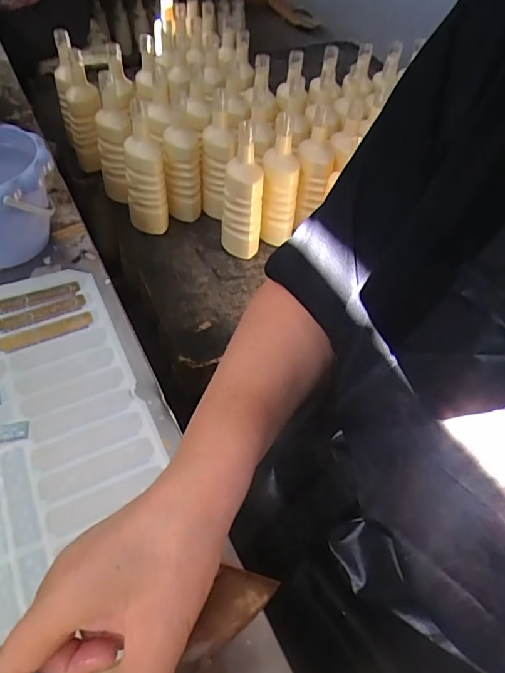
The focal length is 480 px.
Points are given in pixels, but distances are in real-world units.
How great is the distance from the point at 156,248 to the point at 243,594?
2.875 feet

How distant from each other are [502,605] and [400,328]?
0.152 meters

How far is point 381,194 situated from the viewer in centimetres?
28.5

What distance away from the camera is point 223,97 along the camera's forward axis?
37.79 inches

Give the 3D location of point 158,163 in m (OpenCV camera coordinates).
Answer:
(-0.179, -0.330, 0.915)

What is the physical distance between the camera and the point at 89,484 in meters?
0.393

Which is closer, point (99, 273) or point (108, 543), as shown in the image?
point (108, 543)

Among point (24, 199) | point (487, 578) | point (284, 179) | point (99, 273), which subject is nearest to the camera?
point (487, 578)

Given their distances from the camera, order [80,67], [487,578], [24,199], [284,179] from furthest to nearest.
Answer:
[80,67] → [284,179] → [24,199] → [487,578]

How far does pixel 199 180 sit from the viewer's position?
1.005 metres

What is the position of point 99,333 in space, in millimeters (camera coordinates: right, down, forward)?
(-158, -3, 496)

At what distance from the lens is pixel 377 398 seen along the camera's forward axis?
288 mm

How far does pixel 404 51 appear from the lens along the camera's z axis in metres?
1.145

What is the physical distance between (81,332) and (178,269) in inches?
18.08

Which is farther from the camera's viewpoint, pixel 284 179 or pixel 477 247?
pixel 284 179

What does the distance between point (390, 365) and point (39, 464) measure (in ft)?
0.985

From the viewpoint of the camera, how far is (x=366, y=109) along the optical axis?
38.31 inches

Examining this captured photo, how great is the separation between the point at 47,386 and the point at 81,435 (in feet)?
0.226

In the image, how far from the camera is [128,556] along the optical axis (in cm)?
22.5

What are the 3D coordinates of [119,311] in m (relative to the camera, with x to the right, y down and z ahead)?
(-0.147, -0.028, 0.526)

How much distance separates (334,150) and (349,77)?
253 millimetres

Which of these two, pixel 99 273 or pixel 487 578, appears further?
pixel 99 273

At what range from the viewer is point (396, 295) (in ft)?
0.919
